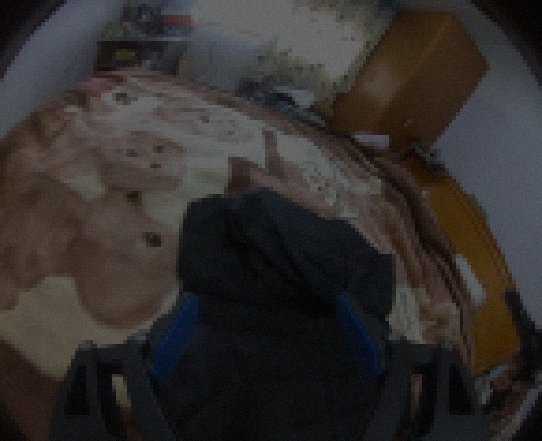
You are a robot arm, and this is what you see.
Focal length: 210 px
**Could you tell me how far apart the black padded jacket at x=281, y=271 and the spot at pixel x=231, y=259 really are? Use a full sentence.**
The black padded jacket at x=281, y=271 and the spot at pixel x=231, y=259 sit about 7.8 centimeters from each other.

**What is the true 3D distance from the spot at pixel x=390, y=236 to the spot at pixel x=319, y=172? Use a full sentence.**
The distance of the spot at pixel x=390, y=236 from the spot at pixel x=319, y=172 is about 36.1 centimeters.

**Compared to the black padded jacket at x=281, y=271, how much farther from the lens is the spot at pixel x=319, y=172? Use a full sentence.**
The depth offset of the spot at pixel x=319, y=172 relative to the black padded jacket at x=281, y=271 is 43.7 centimeters.

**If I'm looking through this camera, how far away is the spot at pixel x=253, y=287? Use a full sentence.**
From where the picture was taken, the spot at pixel x=253, y=287 is about 30.9 centimeters away.

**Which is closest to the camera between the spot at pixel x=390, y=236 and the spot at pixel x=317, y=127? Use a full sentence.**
Between the spot at pixel x=390, y=236 and the spot at pixel x=317, y=127, the one that comes first in depth is the spot at pixel x=390, y=236.

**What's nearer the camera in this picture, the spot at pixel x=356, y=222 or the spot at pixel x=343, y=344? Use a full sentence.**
Looking at the spot at pixel x=356, y=222 and the spot at pixel x=343, y=344, what sits nearer the lens is the spot at pixel x=343, y=344.

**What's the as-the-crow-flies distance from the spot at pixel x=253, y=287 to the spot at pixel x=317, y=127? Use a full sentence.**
The 3D distance between the spot at pixel x=253, y=287 and the spot at pixel x=317, y=127 comes to 115.1 centimeters.

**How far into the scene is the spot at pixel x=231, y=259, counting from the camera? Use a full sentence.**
The picture puts the spot at pixel x=231, y=259 at a depth of 31.7 centimeters.

